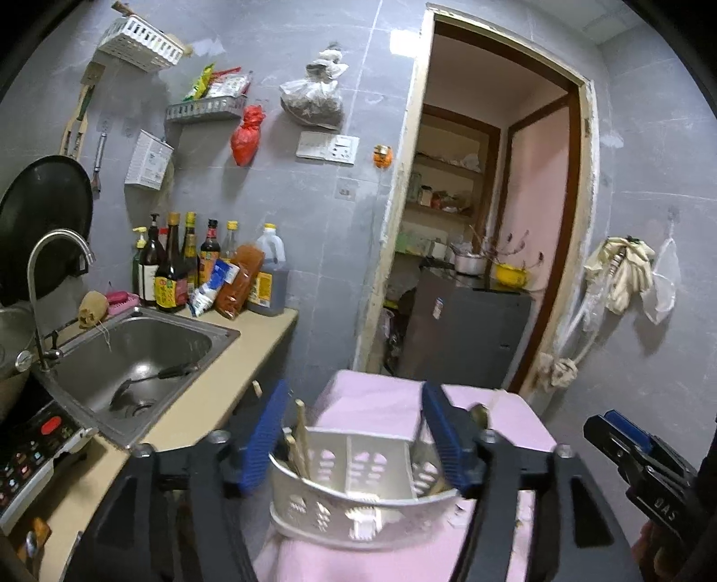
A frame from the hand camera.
Input: What's the camera depth reading for the spot at (159, 323)? [feet]
Output: 1.9 ft, roughly.
Input: What's the camera depth reading for the spot at (393, 291)? [feet]
Output: 6.7 ft, roughly.
Input: What's the camera depth reading for the spot at (297, 100)? [feet]
Output: 1.8 ft, roughly.
Input: What's the camera depth reading for the spot at (507, 269)? [feet]
Output: 4.2 ft, roughly.
Input: What's the camera depth reading for the spot at (420, 151)? [feet]
Output: 6.0 ft, roughly.
Input: What's the camera depth reading for the spot at (507, 298)? [feet]
Output: 3.9 ft, roughly.
Input: I'd like the distance from the camera to the spot at (248, 153). [feet]
Output: The depth is 2.1 ft.
Input: Please estimate how far the spot at (507, 298) lies from the spot at (420, 151). [feet]
Output: The distance is about 4.5 ft.
